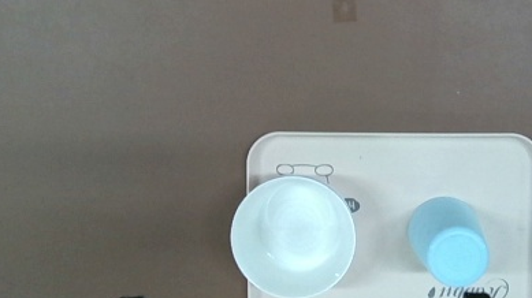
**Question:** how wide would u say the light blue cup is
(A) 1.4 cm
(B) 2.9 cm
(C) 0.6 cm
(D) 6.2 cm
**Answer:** (D)

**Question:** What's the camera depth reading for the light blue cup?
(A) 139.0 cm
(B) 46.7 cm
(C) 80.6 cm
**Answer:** (B)

